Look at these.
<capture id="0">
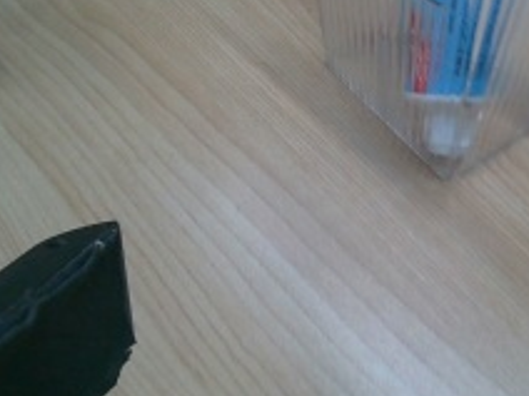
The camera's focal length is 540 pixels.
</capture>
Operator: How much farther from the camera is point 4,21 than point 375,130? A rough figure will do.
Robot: 8 centimeters.
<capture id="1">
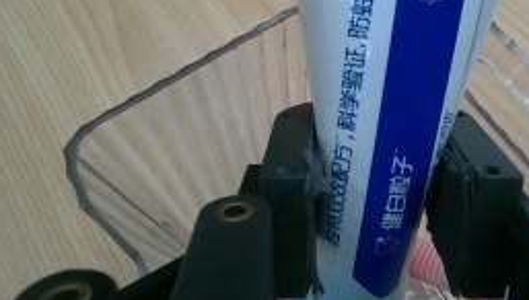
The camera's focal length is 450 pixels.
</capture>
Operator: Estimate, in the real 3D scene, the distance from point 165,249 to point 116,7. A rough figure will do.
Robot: 13 centimeters.
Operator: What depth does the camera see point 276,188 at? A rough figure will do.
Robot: 8 centimeters.
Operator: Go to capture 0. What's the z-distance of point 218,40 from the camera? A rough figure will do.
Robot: 31 centimeters.
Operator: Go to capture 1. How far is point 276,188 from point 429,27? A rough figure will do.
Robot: 4 centimeters.
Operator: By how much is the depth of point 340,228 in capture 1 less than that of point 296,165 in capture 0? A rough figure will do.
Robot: 17 centimeters.
